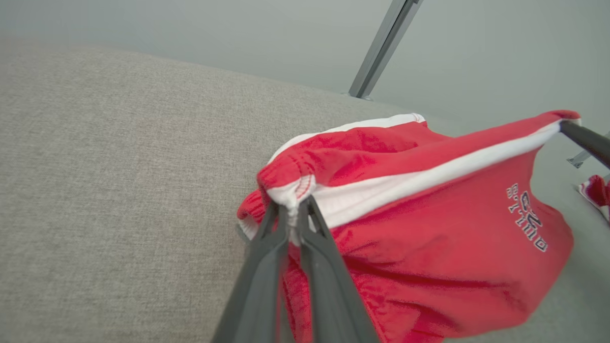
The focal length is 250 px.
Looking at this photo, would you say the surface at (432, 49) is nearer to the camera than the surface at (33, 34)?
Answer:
No.
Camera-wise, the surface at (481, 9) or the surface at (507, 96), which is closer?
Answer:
The surface at (481, 9).
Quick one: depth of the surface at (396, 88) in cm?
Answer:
70.1 centimetres.
